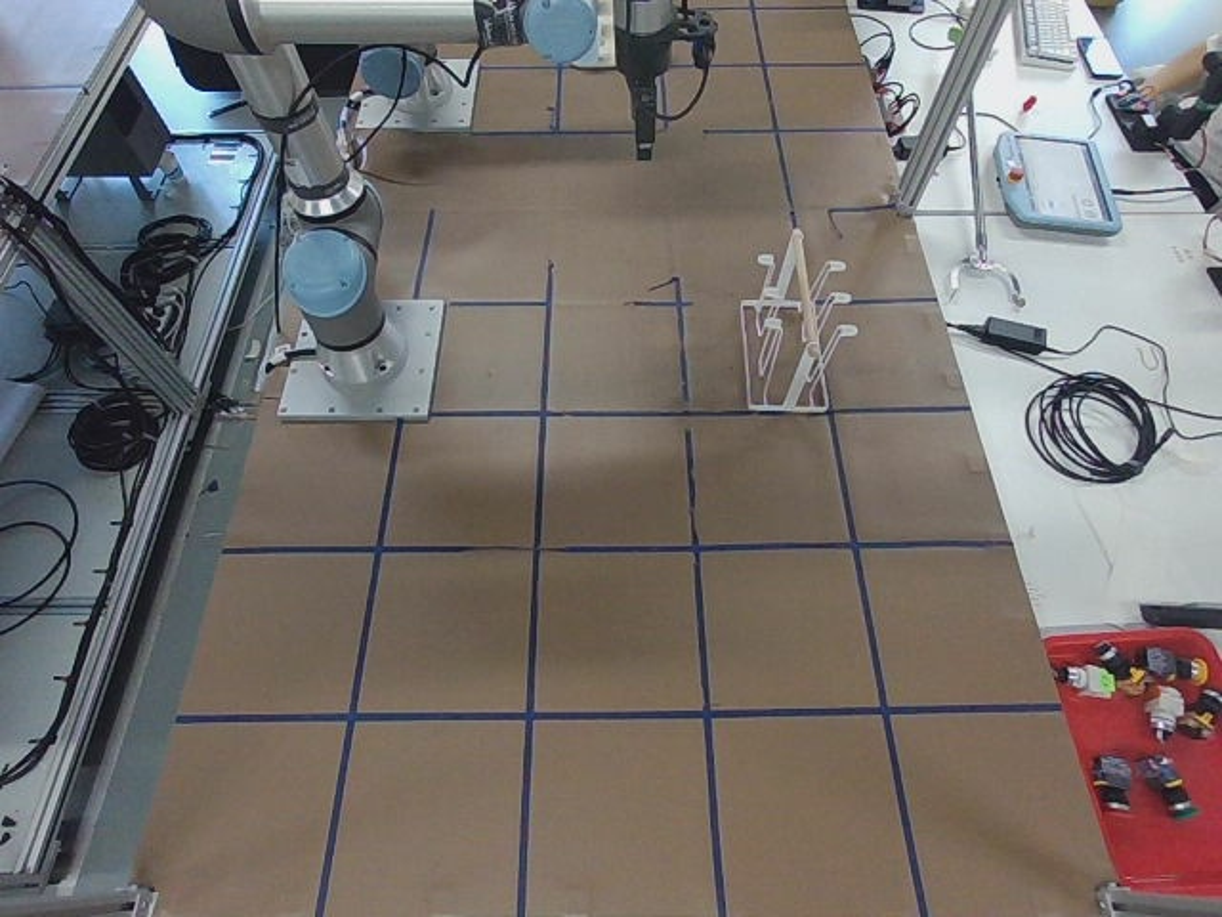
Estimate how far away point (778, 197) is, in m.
1.441
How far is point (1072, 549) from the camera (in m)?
1.136
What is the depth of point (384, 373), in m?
1.185
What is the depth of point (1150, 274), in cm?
142.4
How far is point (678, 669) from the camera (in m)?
0.975
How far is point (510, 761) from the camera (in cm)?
91.5
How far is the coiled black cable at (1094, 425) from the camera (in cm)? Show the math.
Real size ≈ 20.2 cm
Endpoints: (1051, 382), (1137, 468)
Size in pixels = √((1137 − 1051)² + (468 − 382)²) = 122 px
Focal length ≈ 700 px
Distance from the camera = focal length × real size / size in pixels = 700 × 20.2 / 122 = 115.9 cm
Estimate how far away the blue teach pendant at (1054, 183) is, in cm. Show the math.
Real size ≈ 22.9 cm
Endpoints: (1001, 183), (1108, 183)
Size in pixels = 1108 − 1001 = 107 px
Distance from the camera = focal length × real size / size in pixels = 700 × 22.9 / 107 = 149.8 cm
